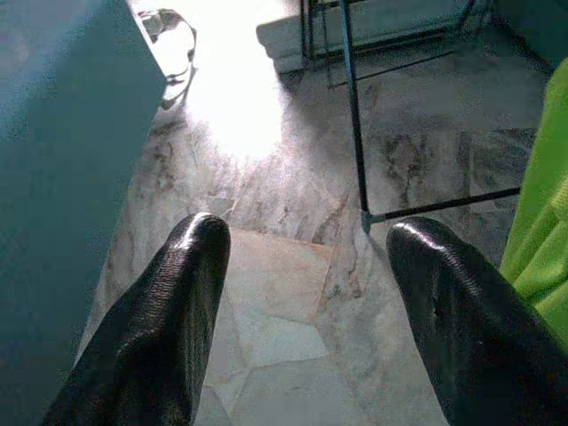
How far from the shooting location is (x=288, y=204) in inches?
38.01

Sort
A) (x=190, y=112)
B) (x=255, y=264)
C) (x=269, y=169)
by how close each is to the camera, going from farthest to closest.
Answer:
(x=190, y=112) → (x=269, y=169) → (x=255, y=264)

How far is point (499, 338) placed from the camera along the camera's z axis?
5.9cm

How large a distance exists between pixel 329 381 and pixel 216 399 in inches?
8.84

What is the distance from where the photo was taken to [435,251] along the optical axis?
7.8cm

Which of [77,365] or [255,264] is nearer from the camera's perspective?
[77,365]

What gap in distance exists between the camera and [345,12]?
60.9 centimetres

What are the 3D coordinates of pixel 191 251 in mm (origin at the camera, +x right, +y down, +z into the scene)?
(-20, 8, 76)

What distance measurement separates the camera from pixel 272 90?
130.7cm

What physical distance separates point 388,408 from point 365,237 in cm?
37.0

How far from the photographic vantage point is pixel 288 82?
1.318m

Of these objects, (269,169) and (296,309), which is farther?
(269,169)

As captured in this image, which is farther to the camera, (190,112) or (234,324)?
(190,112)

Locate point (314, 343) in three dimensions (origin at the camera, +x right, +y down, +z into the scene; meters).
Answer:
(0.055, 0.270, 0.737)

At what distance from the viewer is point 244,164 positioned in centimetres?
108.8

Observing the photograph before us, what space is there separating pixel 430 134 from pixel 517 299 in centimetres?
107.9

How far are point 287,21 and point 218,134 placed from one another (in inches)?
17.76

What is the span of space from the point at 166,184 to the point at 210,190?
0.152 metres

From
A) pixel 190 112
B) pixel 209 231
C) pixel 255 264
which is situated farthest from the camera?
pixel 190 112

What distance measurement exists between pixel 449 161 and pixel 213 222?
997mm

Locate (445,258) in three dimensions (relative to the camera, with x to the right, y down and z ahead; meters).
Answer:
(0.033, 0.010, 0.074)

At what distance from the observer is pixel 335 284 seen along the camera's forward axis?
80.9 cm

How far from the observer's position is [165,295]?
0.064 meters
